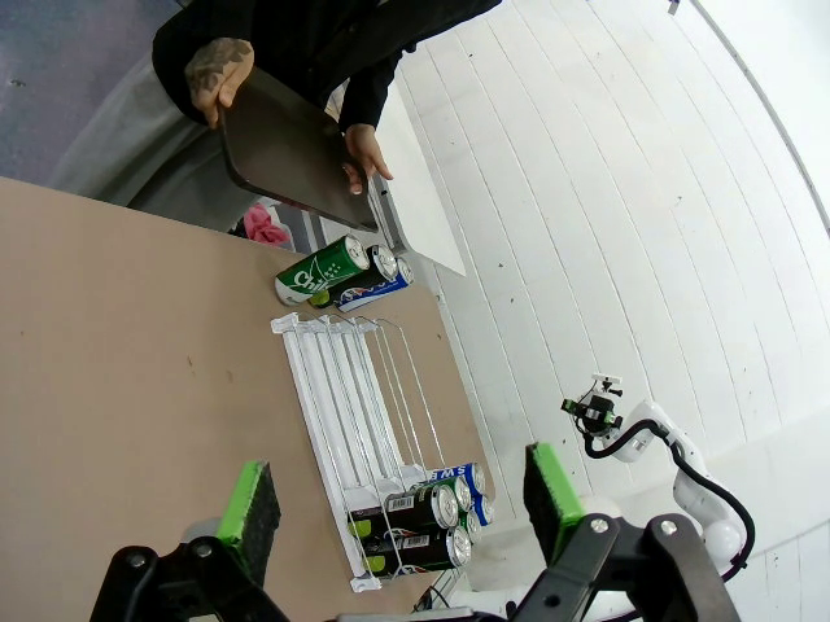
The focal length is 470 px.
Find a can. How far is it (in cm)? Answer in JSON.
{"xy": [344, 258], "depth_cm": 58.1}
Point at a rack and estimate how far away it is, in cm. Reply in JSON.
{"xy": [344, 362], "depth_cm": 71.5}
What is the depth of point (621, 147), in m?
1.987
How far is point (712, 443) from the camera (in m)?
1.732
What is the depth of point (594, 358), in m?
1.971
